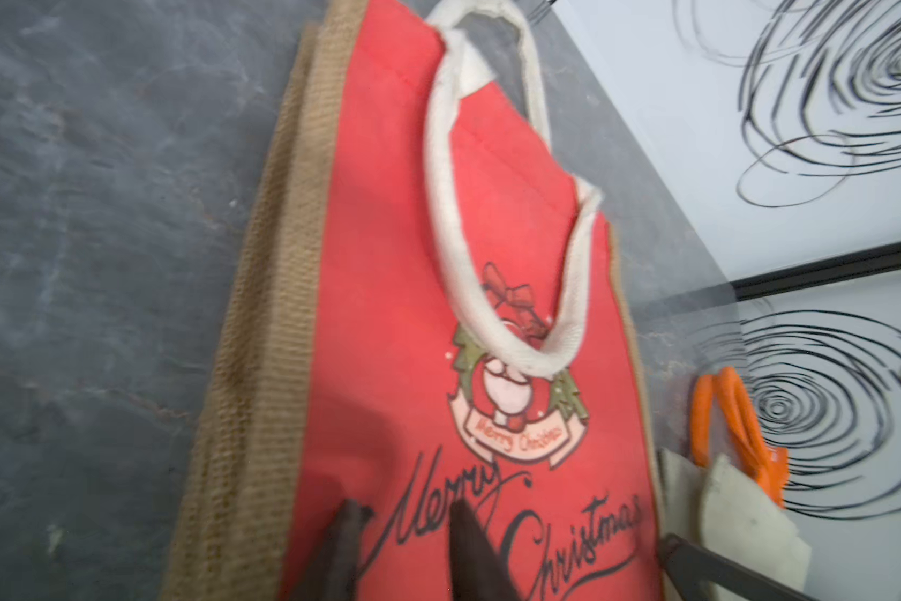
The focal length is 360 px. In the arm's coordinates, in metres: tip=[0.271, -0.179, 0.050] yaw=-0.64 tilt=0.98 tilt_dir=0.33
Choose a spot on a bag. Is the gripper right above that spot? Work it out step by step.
Bag: at (428, 334)
Going straight down, the gripper lands at: (359, 494)
Error right in the picture ≈ 0.027 m
Error up in the picture ≈ 0.050 m
Picture right, in the arm's axes = (cos(yaw), sin(yaw)) = (cos(-0.64), sin(-0.64)) = (0.802, -0.597)
Picture up, in the arm's axes = (-sin(yaw), cos(yaw)) = (0.597, 0.802)
Move = error right × picture right + error up × picture up = 0.027 × (0.802, -0.597) + 0.050 × (0.597, 0.802) = (0.052, 0.024) m
New position = tip + move = (0.271, -0.179) + (0.052, 0.024) = (0.323, -0.155) m
Length of the move = √(0.052² + 0.024²) = 0.057 m
Lined up (within 0.02 m)? 0.057 ≥ 0.02, so no
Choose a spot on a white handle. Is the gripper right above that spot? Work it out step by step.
White handle: at (567, 343)
Going straight down, the gripper lands at: (359, 494)
Error right in the picture ≈ 0.122 m
Error up in the picture ≈ 0.057 m
Picture right, in the arm's axes = (cos(yaw), sin(yaw)) = (cos(-0.64), sin(-0.64)) = (0.802, -0.597)
Picture up, in the arm's axes = (-sin(yaw), cos(yaw)) = (0.597, 0.802)
Move = error right × picture right + error up × picture up = 0.122 × (0.802, -0.597) + 0.057 × (0.597, 0.802) = (0.132, -0.027) m
New position = tip + move = (0.271, -0.179) + (0.132, -0.027) = (0.403, -0.206) m
Length of the move = √(0.132² + (-0.027)²) = 0.135 m
Lined up (within 0.02 m)? 0.135 ≥ 0.02, so no
